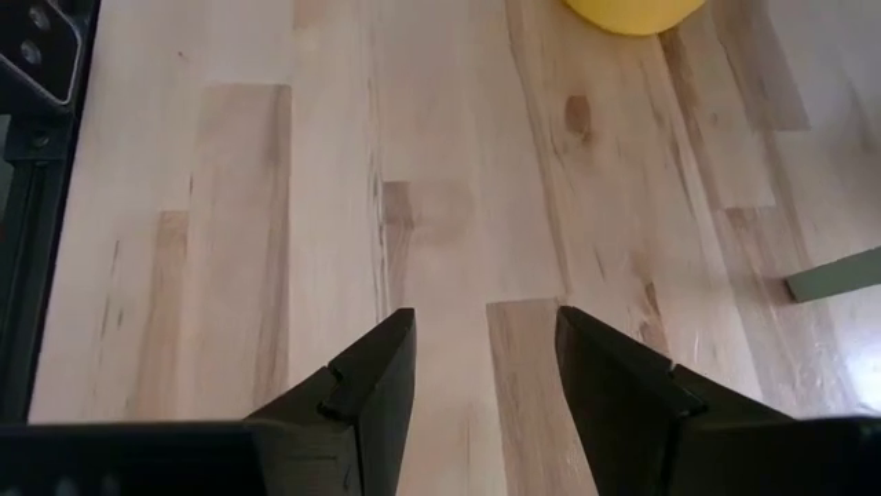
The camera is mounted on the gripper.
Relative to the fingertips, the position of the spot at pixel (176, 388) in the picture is lower.
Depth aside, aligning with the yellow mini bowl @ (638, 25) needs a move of 0.099 meters to the right and 0.087 meters up.
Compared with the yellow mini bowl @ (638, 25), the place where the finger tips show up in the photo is lower.
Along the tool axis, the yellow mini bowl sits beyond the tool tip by 0.196 meters.
